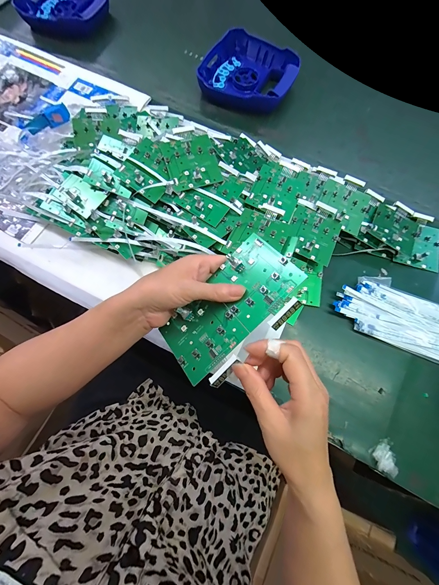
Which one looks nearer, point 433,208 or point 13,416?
point 13,416

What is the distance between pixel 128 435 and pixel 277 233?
328 mm

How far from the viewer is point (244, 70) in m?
0.543

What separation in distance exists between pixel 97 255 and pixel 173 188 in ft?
0.532

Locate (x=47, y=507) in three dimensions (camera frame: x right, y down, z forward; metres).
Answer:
(-0.140, 0.176, 0.212)

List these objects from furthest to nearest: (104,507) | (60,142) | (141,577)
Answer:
1. (60,142)
2. (104,507)
3. (141,577)

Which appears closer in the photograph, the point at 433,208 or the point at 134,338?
the point at 134,338

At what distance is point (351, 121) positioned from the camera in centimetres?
53.9

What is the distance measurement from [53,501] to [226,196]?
1.283 feet

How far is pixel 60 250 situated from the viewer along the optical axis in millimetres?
423

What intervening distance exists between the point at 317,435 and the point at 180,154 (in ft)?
1.283

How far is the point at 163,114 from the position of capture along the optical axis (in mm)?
487

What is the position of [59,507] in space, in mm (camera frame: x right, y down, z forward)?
(-132, 177, 214)

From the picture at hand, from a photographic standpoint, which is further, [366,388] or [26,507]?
[366,388]

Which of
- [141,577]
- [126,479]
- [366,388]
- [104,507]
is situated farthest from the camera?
[366,388]

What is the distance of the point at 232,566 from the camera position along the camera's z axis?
322 mm

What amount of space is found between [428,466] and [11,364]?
526mm

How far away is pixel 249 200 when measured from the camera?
1.337 feet

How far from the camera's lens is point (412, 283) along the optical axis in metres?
0.417

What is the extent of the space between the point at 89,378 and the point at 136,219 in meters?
0.232

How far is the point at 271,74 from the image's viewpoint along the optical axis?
1.776 feet

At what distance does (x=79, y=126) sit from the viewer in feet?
1.400

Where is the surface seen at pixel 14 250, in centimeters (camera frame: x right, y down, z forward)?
(-33.8, -7.0, 42.7)
